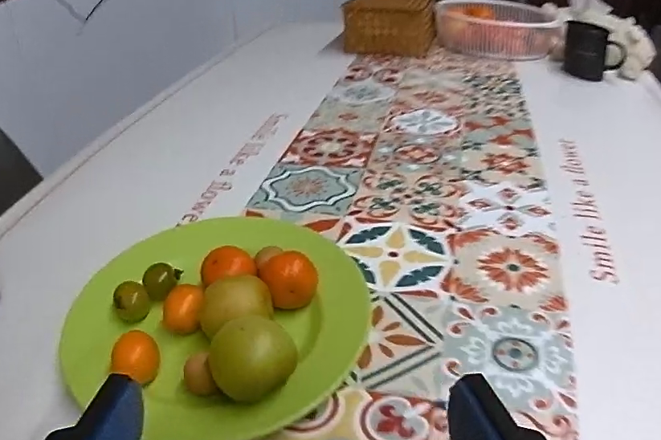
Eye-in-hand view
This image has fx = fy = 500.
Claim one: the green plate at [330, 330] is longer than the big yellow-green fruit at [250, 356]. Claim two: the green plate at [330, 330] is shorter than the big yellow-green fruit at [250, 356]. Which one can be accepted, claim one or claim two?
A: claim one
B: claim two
A
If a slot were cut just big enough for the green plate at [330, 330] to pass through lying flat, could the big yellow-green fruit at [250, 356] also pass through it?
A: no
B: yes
B
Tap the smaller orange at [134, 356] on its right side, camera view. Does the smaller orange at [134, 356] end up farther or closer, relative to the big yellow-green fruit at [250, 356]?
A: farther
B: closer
A
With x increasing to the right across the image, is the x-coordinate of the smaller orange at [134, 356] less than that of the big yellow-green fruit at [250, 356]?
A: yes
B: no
A
